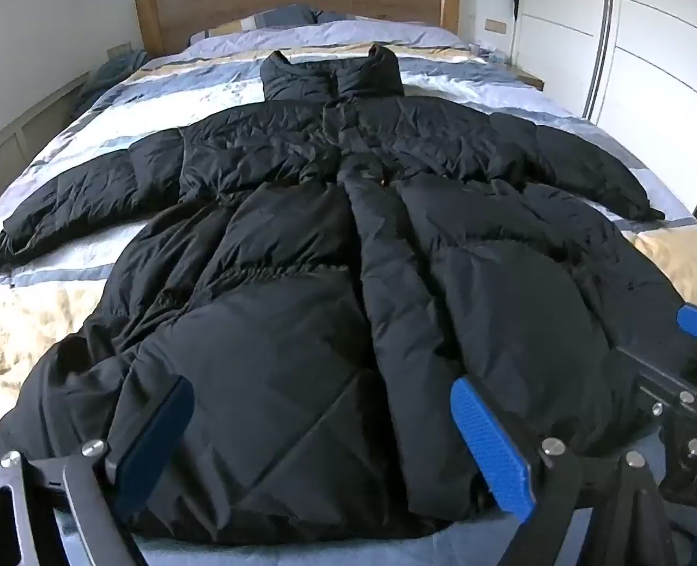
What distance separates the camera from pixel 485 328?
0.642 ft

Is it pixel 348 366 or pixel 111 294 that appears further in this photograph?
pixel 111 294

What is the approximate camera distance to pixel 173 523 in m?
0.11

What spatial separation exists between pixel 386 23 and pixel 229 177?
5.152 feet

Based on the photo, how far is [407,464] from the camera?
0.498 ft

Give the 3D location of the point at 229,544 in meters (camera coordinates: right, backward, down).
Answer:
(-0.058, -0.125, 0.135)

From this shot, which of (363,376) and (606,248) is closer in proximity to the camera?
(363,376)

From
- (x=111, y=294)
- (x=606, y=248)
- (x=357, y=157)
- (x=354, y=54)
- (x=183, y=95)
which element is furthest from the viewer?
(x=354, y=54)

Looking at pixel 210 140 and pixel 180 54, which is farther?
pixel 180 54

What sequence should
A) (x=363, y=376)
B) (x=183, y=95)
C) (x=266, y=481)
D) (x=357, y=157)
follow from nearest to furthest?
(x=266, y=481), (x=363, y=376), (x=357, y=157), (x=183, y=95)

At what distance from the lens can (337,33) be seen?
127.1cm

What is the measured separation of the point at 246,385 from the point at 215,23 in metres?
2.00

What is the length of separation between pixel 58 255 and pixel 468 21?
2406 millimetres

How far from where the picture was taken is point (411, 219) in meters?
0.29

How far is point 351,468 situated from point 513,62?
259.7 cm

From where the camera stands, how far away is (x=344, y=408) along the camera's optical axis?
0.16 meters

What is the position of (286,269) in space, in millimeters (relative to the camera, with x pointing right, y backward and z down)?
(-48, -254, -10)

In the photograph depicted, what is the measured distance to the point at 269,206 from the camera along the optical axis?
11.30 inches

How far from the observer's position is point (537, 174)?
45.0 cm

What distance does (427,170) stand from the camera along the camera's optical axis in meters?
0.39

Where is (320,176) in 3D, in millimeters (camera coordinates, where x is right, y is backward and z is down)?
(-31, -367, -121)

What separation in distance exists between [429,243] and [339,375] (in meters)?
0.14

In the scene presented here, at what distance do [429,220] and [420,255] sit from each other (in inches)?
1.56
